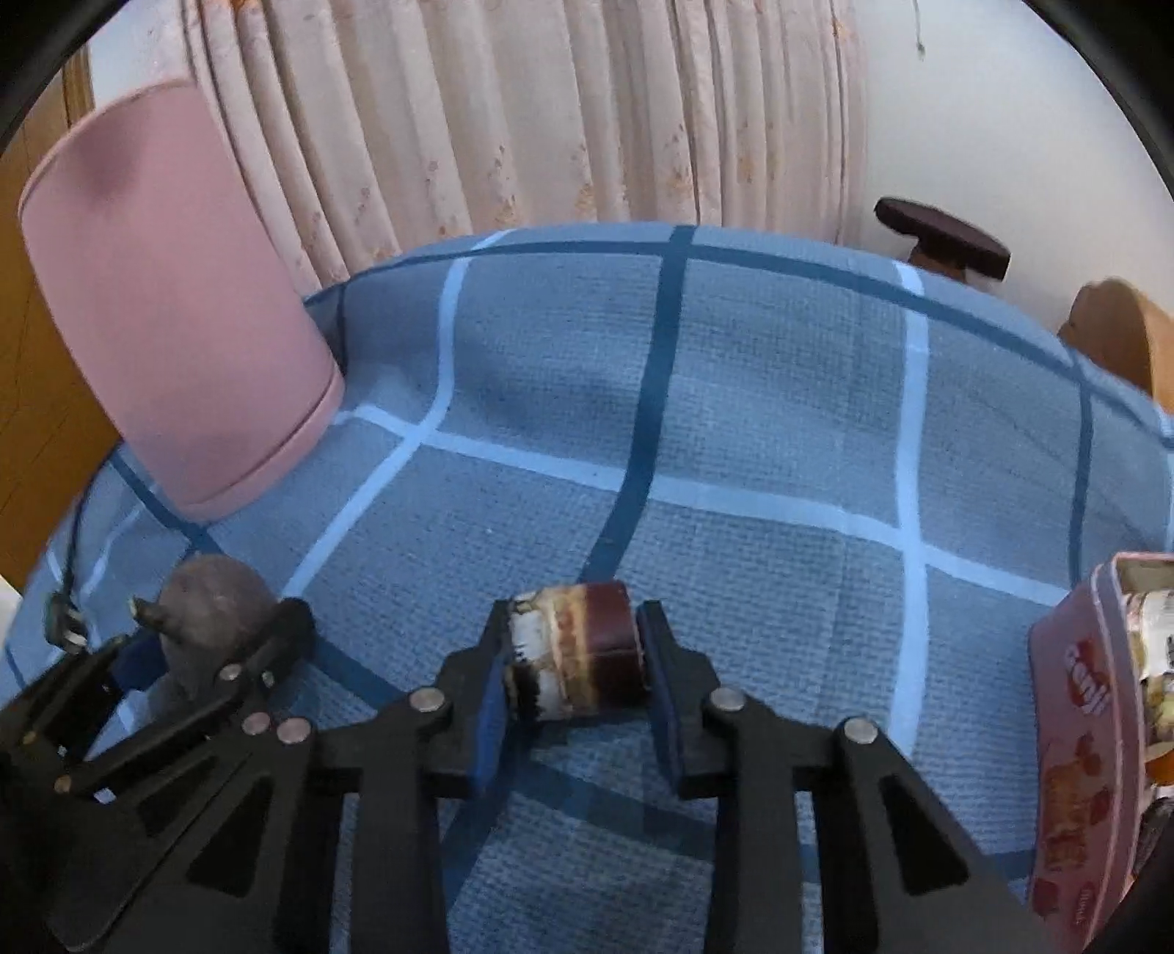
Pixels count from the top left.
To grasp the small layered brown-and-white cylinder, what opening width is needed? about 30 mm
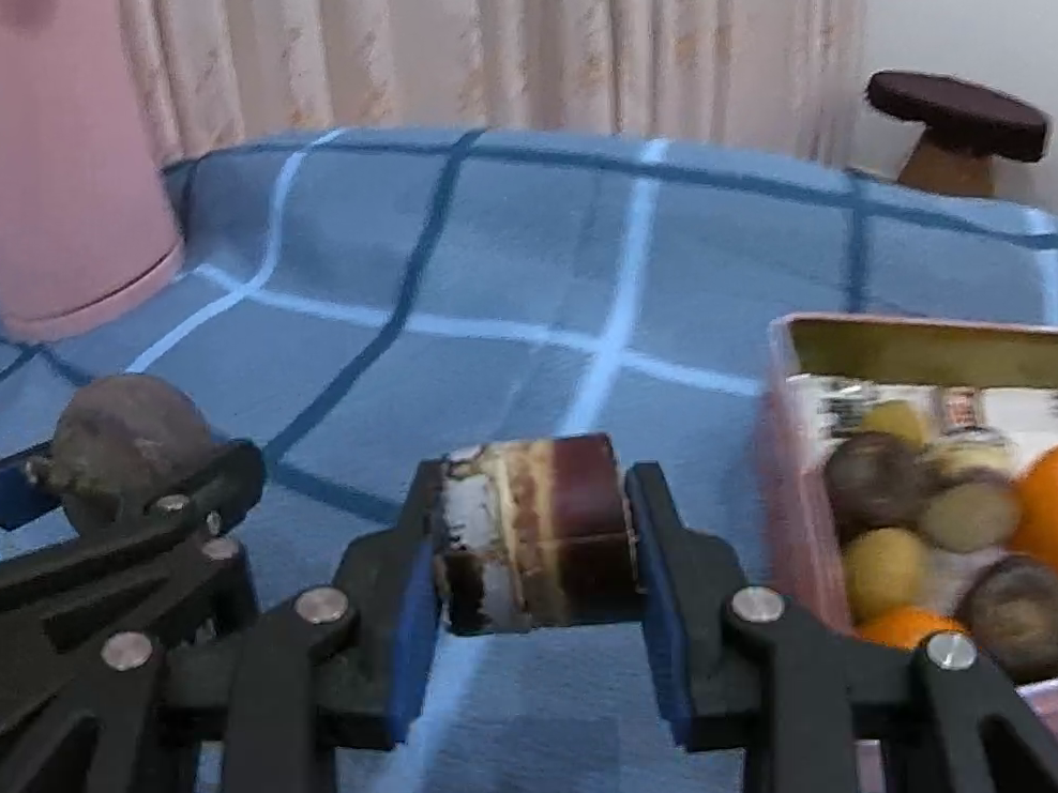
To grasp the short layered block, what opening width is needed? about 29 mm
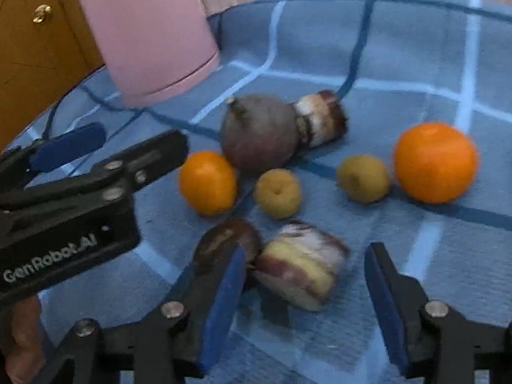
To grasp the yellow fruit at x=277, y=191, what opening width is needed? about 26 mm
